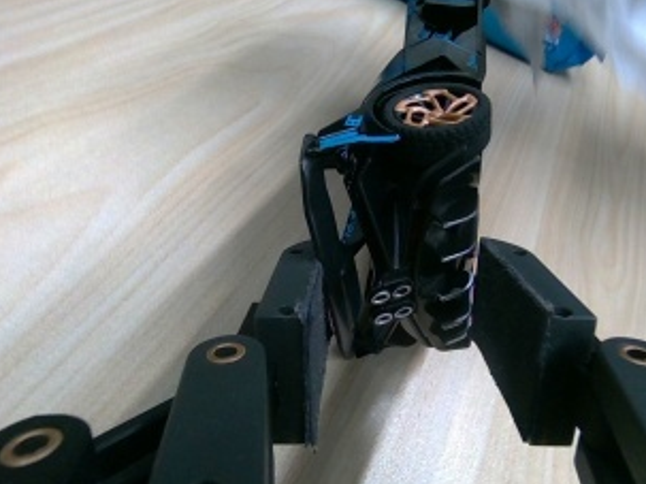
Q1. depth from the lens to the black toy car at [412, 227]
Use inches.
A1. roughly 3.4 inches

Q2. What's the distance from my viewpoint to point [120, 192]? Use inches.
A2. roughly 5.5 inches

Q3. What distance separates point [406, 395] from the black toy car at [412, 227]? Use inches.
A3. roughly 2.4 inches

